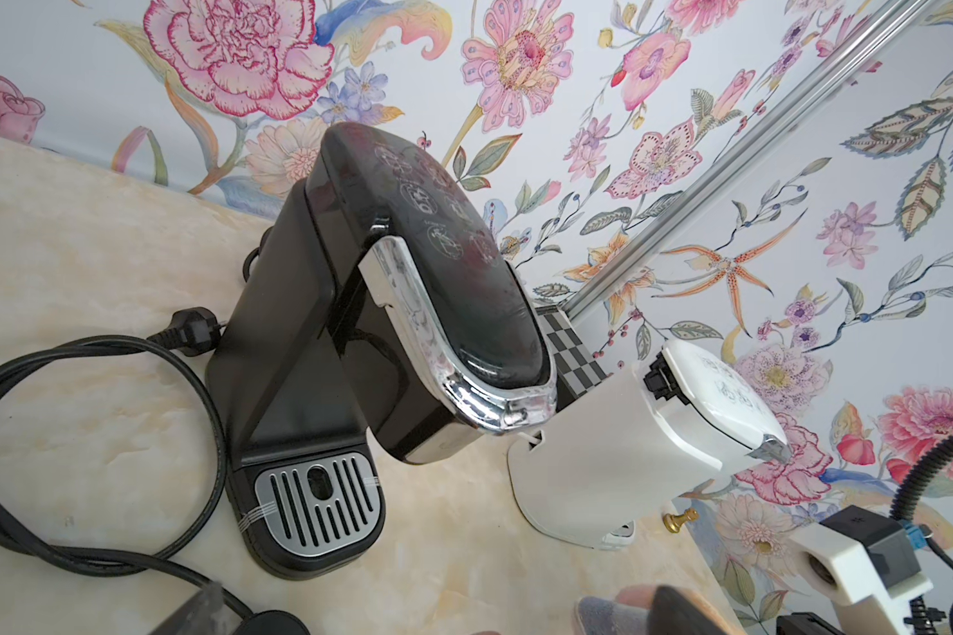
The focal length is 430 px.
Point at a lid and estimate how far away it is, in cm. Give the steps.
Location: (390, 181)
Opposite edges: (338, 123), (546, 380)
Size in the image = sqrt((546 - 338)**2 + (380 - 123)**2) = 331 px
True size ~ 17.9 cm
Depth = focal length * true size / size in the image = 430 * 17.9 / 331 = 23.3 cm
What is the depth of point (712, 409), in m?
0.382
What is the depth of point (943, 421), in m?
0.575
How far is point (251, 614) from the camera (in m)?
0.281
